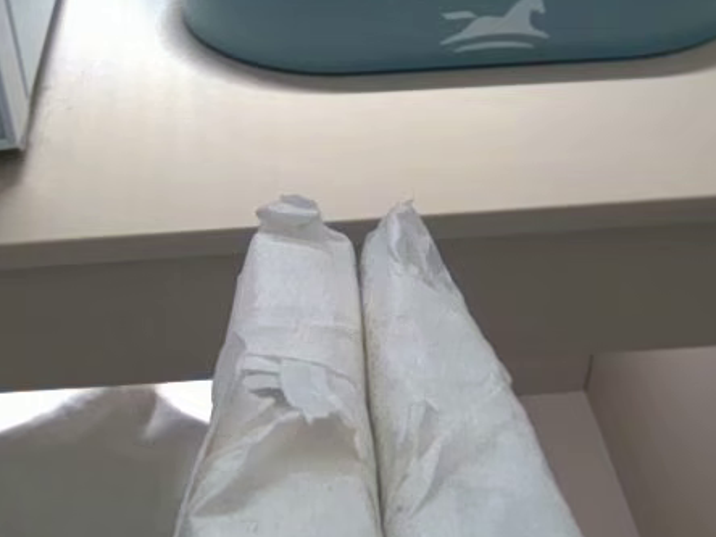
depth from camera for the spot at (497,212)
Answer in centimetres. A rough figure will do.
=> Maybe 48 cm.
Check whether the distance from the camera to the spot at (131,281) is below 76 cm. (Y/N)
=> Y
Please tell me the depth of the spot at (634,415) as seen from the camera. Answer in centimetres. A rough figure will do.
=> That's 96 cm.
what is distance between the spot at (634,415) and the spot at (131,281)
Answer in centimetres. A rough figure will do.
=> The distance is about 60 cm.
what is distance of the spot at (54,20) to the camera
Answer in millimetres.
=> 627 mm or so.
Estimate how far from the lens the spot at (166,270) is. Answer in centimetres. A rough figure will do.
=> Estimated at 48 cm.
